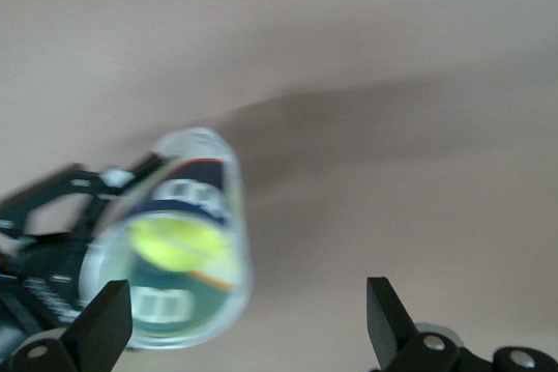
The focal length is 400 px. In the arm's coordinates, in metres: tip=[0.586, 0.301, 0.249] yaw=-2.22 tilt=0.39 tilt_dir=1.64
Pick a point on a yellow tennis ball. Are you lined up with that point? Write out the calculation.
Yellow tennis ball: at (175, 244)
Spot straight below the gripper: (336, 112)
Error right in the picture ≈ -0.067 m
Error up in the picture ≈ -0.028 m
Picture right, in the arm's axes = (cos(yaw), sin(yaw)) = (cos(-2.22), sin(-2.22)) = (-0.605, -0.797)
Picture up, in the arm's axes = (-sin(yaw), cos(yaw)) = (0.797, -0.605)
Move = error right · picture right + error up · picture up = -0.067 · (-0.605, -0.797) + (-0.028) · (0.797, -0.605) = (0.018, 0.070) m
Goal = tip + move = (0.586, 0.301) + (0.018, 0.070) = (0.604, 0.371) m
Length of the move = √(0.018² + 0.070²) = 0.072 m
Lined up (within 0.02 m)? 0.072 ≥ 0.02, so no
